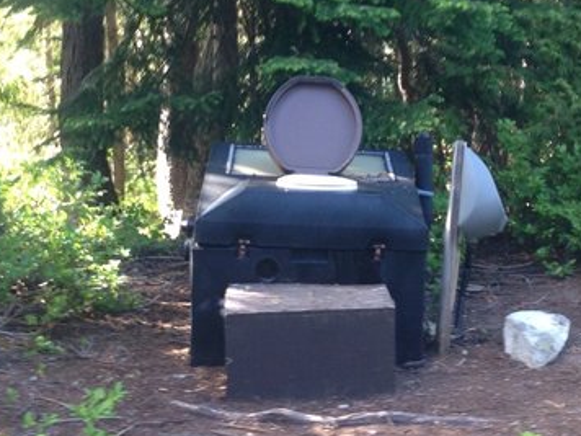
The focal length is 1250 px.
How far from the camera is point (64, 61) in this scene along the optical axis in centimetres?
1298

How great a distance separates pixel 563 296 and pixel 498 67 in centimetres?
277

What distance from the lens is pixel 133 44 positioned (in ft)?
35.3

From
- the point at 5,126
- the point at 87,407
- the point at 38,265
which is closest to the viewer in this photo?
the point at 87,407

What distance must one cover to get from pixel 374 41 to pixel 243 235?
453 centimetres

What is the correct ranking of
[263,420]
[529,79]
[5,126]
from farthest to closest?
[5,126] > [529,79] > [263,420]

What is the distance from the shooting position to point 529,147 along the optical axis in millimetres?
9431

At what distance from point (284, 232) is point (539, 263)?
340 centimetres

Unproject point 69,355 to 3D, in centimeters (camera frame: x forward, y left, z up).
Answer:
(683, 118, -73)

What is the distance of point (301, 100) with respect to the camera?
6.82 m

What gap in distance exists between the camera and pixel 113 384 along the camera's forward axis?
6321 millimetres

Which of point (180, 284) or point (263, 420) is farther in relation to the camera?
point (180, 284)

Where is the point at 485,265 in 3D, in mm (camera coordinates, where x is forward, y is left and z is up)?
(9235, -1442, -350)

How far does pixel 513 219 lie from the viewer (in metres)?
9.38

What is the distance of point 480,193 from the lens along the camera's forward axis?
6973 mm

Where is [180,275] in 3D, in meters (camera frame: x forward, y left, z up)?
(8.86, 0.77, -0.40)

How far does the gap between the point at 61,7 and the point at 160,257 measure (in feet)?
7.32

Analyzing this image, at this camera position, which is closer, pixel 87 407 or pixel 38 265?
pixel 87 407

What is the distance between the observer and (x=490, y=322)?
7558mm

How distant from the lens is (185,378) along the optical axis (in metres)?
6.49

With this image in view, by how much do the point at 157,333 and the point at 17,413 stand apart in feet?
5.54

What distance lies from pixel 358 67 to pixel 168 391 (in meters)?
4.39

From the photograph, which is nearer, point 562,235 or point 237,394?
point 237,394
